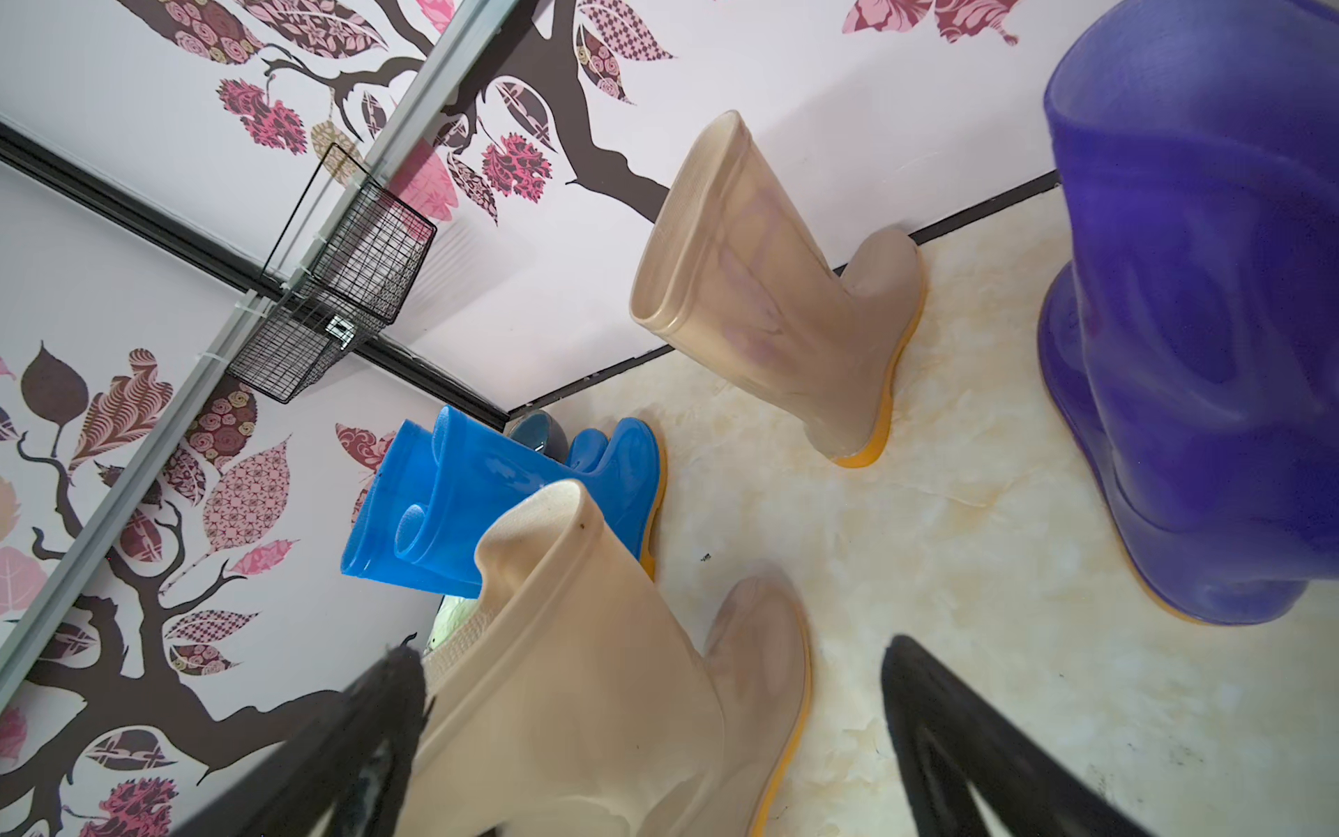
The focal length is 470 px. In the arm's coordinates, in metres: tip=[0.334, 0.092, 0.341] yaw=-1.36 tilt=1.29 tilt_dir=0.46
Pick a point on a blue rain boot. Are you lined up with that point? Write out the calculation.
Blue rain boot: pixel (420, 527)
Spot straight below the gripper: (1008, 796)
Error right in the picture ~ -0.267 m
Error up in the picture ~ 0.139 m
Picture right, in the arm's axes = (cos(yaw), sin(yaw)) = (cos(-1.36), sin(-1.36)) = (0.209, -0.978)
Picture up, in the arm's axes = (-sin(yaw), cos(yaw)) = (0.978, 0.209)
Move = error right * picture right + error up * picture up = -0.267 * (0.209, -0.978) + 0.139 * (0.978, 0.209) = (0.080, 0.290) m
Goal = tip + move = (0.334, 0.092) + (0.080, 0.290) = (0.414, 0.382) m
Distance to move = sqrt(0.080**2 + 0.290**2) = 0.301 m
Lined up (within 0.02 m)? 0.301 >= 0.02, so no
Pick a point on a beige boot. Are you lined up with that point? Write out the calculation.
Beige boot: pixel (802, 333)
Spot straight below the gripper: (1008, 796)
Error right in the picture ~ 0.005 m (measured parallel to the ground, though from here the point appears left of the landing spot)
Error up in the picture ~ 0.241 m
Picture right, in the arm's axes = (cos(yaw), sin(yaw)) = (cos(-1.36), sin(-1.36)) = (0.209, -0.978)
Picture up, in the arm's axes = (-sin(yaw), cos(yaw)) = (0.978, 0.209)
Move = error right * picture right + error up * picture up = 0.005 * (0.209, -0.978) + 0.241 * (0.978, 0.209) = (0.237, 0.045) m
Goal = tip + move = (0.334, 0.092) + (0.237, 0.045) = (0.571, 0.137) m
Distance to move = sqrt(0.237**2 + 0.045**2) = 0.241 m
Lined up (within 0.02 m)? 0.241 >= 0.02, so no
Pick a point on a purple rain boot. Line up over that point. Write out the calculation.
Purple rain boot: pixel (1188, 329)
Spot straight below the gripper: (1008, 796)
Error right in the picture ~ 0.142 m
Error up in the picture ~ 0.103 m
Picture right, in the arm's axes = (cos(yaw), sin(yaw)) = (cos(-1.36), sin(-1.36)) = (0.209, -0.978)
Picture up, in the arm's axes = (-sin(yaw), cos(yaw)) = (0.978, 0.209)
Move = error right * picture right + error up * picture up = 0.142 * (0.209, -0.978) + 0.103 * (0.978, 0.209) = (0.130, -0.117) m
Goal = tip + move = (0.334, 0.092) + (0.130, -0.117) = (0.464, -0.025) m
Distance to move = sqrt(0.130**2 + (-0.117)**2) = 0.175 m
Lined up before moving (within 0.02 m)? 0.175 >= 0.02, so no
